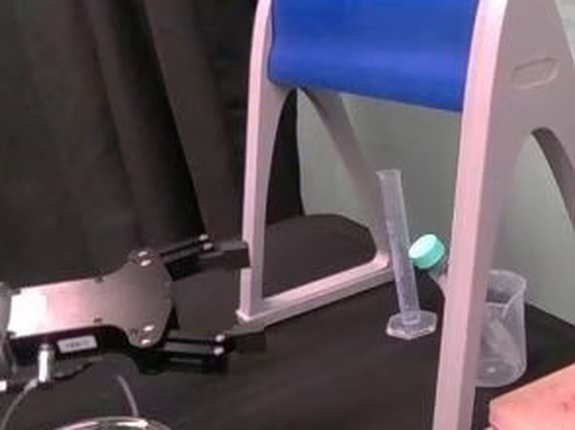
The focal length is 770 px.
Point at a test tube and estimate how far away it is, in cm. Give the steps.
Location: (409, 323)
Edges: (403, 197), (412, 338)
Span in pixels = sqrt((412 - 403)^2 + (338 - 197)^2) = 141 px
True span ≈ 11.3 cm
Depth = focal length * true span / span in pixels = 770 * 11.3 / 141 = 61.7 cm
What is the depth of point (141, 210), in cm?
114.5
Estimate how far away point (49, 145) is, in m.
1.215
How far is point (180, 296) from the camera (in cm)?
76.9
